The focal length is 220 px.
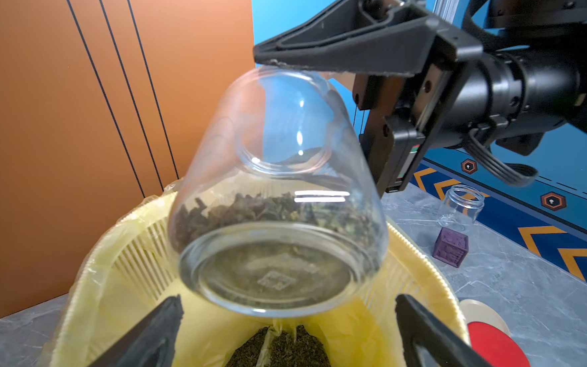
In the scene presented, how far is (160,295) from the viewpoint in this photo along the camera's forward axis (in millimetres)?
235

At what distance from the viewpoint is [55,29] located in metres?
0.311

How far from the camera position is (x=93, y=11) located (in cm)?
32.2

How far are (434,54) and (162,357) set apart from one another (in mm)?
173

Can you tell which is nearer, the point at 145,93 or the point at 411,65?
the point at 411,65

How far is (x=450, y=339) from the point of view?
6.8 cm

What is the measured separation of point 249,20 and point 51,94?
349 mm

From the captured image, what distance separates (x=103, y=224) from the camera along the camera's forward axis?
46.3 centimetres

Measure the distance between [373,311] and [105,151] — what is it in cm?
50.1

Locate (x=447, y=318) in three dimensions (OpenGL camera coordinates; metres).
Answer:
(0.104, -0.085, -0.154)

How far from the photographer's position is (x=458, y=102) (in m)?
0.128

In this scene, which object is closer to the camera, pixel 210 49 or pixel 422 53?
pixel 422 53

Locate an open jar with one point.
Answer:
(279, 205)

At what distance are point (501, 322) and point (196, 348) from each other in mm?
522

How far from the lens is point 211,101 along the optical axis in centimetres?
46.3

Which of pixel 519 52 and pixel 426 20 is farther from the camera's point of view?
pixel 519 52

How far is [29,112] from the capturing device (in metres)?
0.336

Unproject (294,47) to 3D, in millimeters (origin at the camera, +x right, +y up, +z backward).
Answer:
(0, 63, -110)

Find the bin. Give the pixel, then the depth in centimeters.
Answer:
(140, 261), 20.9 centimeters
